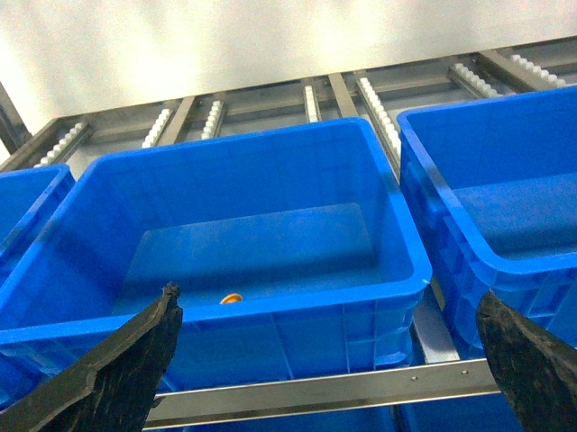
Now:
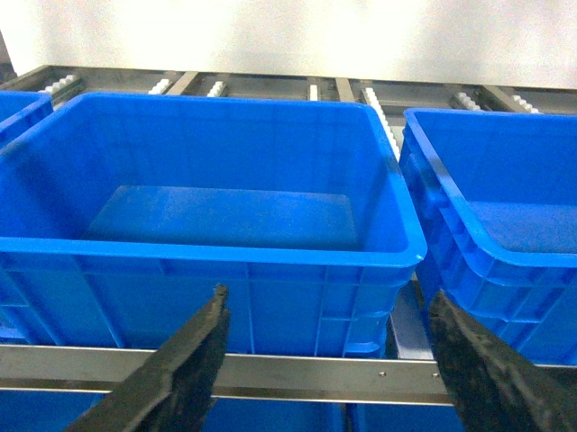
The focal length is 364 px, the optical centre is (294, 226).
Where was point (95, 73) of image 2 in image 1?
[100, 116]
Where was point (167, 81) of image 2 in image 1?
[167, 111]
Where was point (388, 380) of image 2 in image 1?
[421, 382]
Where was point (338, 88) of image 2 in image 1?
[332, 85]
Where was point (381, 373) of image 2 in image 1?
[413, 378]
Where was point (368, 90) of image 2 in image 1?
[362, 80]
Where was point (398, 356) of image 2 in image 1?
[426, 361]
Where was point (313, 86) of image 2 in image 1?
[308, 88]
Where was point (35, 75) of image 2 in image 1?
[47, 130]
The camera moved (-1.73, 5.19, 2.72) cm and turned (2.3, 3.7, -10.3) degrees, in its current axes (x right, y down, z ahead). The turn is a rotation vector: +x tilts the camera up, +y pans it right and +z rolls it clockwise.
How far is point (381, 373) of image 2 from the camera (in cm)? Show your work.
In image 1: (413, 378)
Lens distortion: small
Without the rotation = (413, 378) rotated by (-2.3, -3.7, 10.3) degrees = (359, 410)
Disparity in y = 410 − 373 = 37 px
Pixels from centre = 410 − 226 = 184 px
Depth = (focal length × move down − pixels from centre × move ahead) ÷ disparity = (364 × 5.19 − 184 × 2.72) ÷ 37 = (1889.16 − 500.48) ÷ 37 = 1388.68 ÷ 37 = 37.5 cm
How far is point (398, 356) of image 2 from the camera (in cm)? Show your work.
In image 1: (426, 361)
Lens distortion: small
Without the rotation = (426, 361) rotated by (-2.3, -3.7, 10.3) degrees = (375, 395)
Disparity in y = 395 − 356 = 39 px
Pixels from centre = 395 − 226 = 169 px
Depth = (focal length × move down − pixels from centre × move ahead) ÷ disparity = (364 × 5.19 − 169 × 2.72) ÷ 39 = (1889.16 − 459.68) ÷ 39 = 1429.48 ÷ 39 = 36.7 cm
